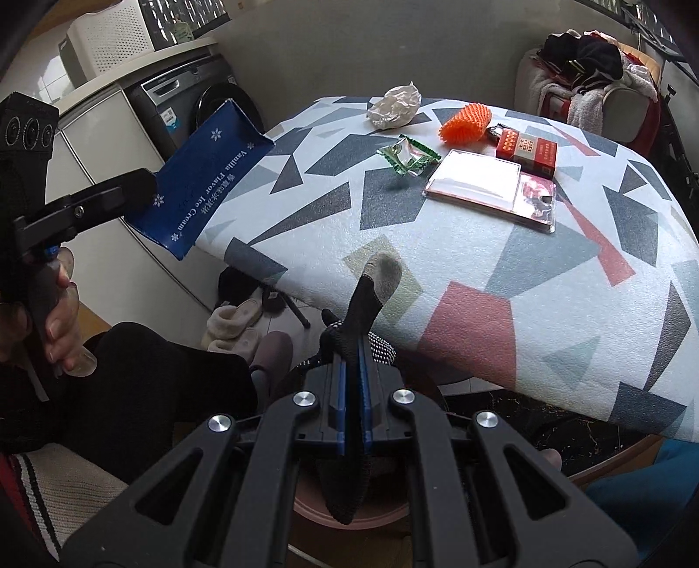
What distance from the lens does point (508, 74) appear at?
32.31 inches

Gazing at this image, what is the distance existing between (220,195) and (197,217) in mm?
16

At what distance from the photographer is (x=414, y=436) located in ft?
0.204

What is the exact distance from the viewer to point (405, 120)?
0.417 metres

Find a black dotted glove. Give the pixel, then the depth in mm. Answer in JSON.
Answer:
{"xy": [371, 284], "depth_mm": 144}

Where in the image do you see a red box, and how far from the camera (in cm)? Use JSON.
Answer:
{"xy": [527, 153], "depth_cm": 27.5}

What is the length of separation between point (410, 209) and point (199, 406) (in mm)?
492

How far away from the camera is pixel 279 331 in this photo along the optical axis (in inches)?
31.76

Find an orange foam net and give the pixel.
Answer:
(465, 125)

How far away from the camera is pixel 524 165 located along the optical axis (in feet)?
0.932

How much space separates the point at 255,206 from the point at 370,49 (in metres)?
1.056

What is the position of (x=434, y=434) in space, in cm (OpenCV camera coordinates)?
(2.3, 4.2, 6.1)

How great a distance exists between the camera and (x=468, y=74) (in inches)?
34.75

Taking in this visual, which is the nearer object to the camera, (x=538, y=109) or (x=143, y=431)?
(x=143, y=431)

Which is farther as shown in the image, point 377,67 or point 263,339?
point 377,67

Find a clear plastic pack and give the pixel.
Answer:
(489, 188)

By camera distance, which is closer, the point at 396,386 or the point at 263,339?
the point at 396,386

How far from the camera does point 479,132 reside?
316mm

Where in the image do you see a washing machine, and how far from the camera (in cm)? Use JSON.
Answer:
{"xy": [192, 105], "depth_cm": 70.3}

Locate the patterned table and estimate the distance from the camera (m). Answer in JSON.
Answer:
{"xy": [503, 284], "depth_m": 0.205}

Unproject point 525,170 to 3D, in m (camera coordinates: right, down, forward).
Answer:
(0.240, -0.150, 0.288)

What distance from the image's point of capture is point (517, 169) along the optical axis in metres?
0.271

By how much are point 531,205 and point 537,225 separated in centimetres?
3.2
